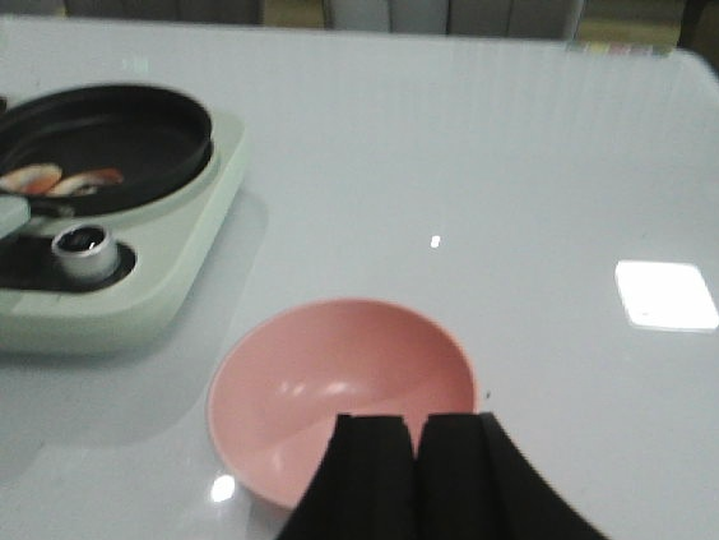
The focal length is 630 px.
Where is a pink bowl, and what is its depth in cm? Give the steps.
Location: (321, 360)
Edges: (214, 445), (445, 333)
Apparent size = √((445 − 214)² + (445 − 333)²) = 257 px
Actual size ≈ 14.2 cm
Distance = focal length × actual size ÷ apparent size = 630 × 14.2 ÷ 257 = 34.8 cm
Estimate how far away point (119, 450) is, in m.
0.358
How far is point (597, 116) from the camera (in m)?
0.734
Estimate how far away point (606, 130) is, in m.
0.706
